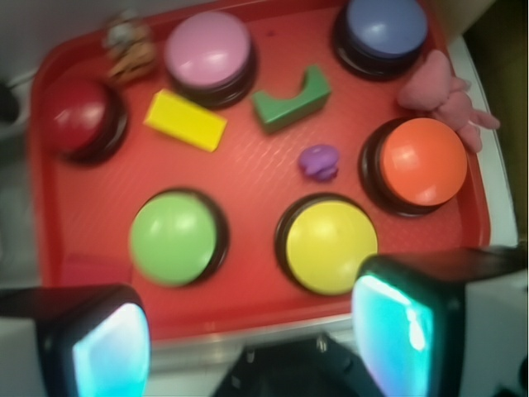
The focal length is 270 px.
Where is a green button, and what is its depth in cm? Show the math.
Location: (173, 231)
Endpoints: (173, 192), (173, 284)
Size in pixels = 284 - 192 = 92 px
Actual size ~ 7.5 cm
Depth = focal length * actual size / size in pixels = 270 * 7.5 / 92 = 22.0 cm
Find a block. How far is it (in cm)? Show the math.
Location: (173, 116)
Endpoints: (150, 104), (221, 137)
Size in pixels = sqrt((221 - 150)**2 + (137 - 104)**2) = 78 px
Actual size ~ 6.7 cm
Depth = focal length * actual size / size in pixels = 270 * 6.7 / 78 = 23.2 cm
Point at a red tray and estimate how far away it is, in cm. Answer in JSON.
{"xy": [87, 207], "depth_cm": 25.9}
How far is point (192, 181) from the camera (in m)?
0.253
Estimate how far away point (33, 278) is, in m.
0.272
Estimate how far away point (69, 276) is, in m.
0.250
